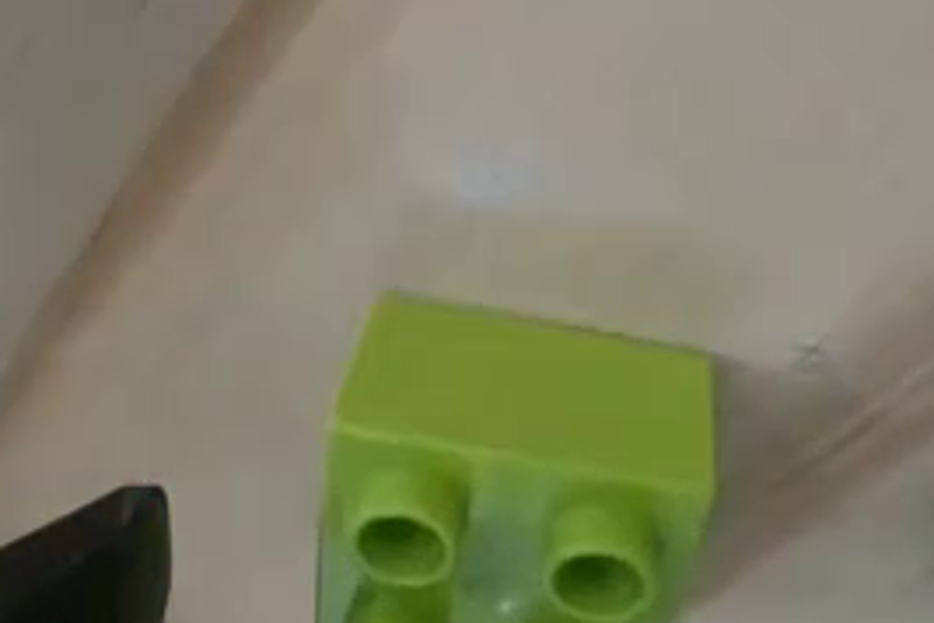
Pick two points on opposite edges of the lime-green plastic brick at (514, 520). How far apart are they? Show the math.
True size: about 3.0 cm
Endpoints: (327, 485), (695, 555)
Apparent size = sqrt((695 - 327)^2 + (555 - 485)^2) = 375 px
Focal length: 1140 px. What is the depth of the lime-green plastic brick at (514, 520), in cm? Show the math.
Depth = focal length * true size / apparent size = 1140 * 3.0 / 375 = 9.1 cm
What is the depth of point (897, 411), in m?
0.104
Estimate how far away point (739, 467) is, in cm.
11.0
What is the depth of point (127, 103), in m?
0.097
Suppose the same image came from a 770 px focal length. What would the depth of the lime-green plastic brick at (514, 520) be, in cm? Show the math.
Depth = focal length * true size / apparent size = 770 * 3.0 / 375 = 6.2 cm
